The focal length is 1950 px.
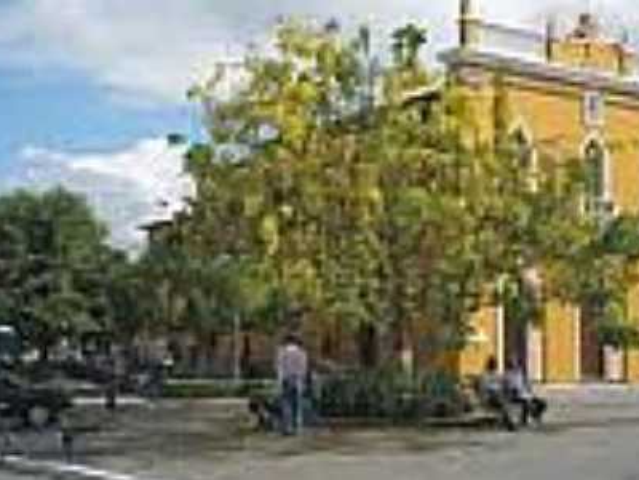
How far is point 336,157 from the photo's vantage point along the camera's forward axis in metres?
32.1

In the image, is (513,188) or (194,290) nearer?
(513,188)

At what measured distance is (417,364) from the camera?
121ft

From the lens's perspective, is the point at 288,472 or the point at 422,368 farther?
the point at 422,368

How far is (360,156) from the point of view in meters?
32.1

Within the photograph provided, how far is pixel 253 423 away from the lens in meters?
36.9

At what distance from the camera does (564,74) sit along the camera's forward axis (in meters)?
57.5

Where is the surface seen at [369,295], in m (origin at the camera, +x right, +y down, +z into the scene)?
(0.83, 0.91, 32.36)

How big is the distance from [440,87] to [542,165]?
2970 mm

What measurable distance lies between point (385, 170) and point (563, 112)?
26.3 metres

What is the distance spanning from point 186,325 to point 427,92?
93.6 ft

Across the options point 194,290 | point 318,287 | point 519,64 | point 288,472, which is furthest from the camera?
point 519,64

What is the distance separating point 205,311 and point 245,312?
14.0 meters

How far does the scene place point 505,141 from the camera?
33970 mm

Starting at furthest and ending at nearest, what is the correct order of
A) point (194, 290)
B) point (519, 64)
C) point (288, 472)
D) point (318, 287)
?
1. point (519, 64)
2. point (194, 290)
3. point (318, 287)
4. point (288, 472)

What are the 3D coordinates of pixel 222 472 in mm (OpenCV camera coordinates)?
(-1249, 3004, 25282)

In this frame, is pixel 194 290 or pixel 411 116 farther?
pixel 194 290

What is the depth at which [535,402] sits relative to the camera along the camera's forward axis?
113 ft

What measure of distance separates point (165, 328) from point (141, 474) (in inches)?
1498

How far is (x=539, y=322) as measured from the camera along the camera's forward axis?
35.4m

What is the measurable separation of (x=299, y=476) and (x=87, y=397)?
2760cm

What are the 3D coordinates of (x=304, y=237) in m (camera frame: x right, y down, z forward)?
(-0.25, -0.04, 31.82)

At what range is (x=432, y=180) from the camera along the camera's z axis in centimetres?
3253
